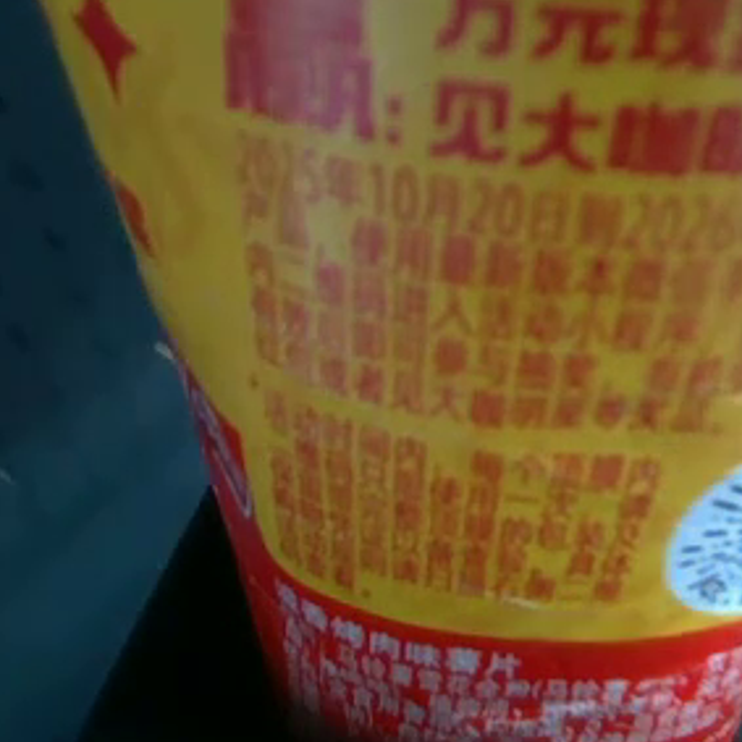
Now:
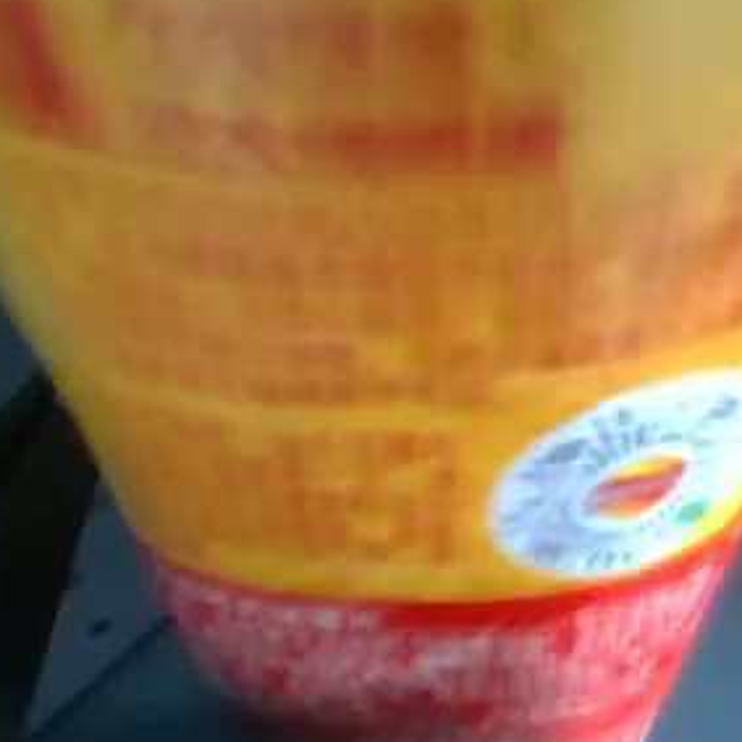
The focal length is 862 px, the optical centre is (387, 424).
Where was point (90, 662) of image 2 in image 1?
[19, 534]
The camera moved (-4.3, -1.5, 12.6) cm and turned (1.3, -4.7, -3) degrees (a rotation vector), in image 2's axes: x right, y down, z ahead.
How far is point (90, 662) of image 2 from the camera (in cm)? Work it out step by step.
In image 1: (19, 534)
Lens distortion: small
Without the rotation = (19, 534) rotated by (-1.3, 4.7, 3) degrees = (93, 533)
Parallax in y = 533 - 662 = -129 px
Pixels from centre = 533 - 424 = 109 px
Depth = (focal length × move down - pixels from centre × move ahead) / parallax = (862 × (-1.5) - 109 × 12.6) / (-129) = (-1293 - 1373.4) / (-129) = -2666.4 / (-129) = 20.7 cm
